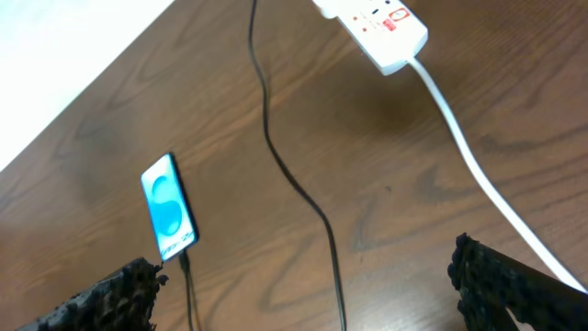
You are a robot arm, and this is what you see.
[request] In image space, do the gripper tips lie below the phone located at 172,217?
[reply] Yes.
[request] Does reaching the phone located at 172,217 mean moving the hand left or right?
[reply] From what I can see, left.
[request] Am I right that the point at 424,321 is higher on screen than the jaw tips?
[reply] No.
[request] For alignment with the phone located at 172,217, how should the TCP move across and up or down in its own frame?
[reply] The gripper should go 0.181 m to the left and 0.188 m down.
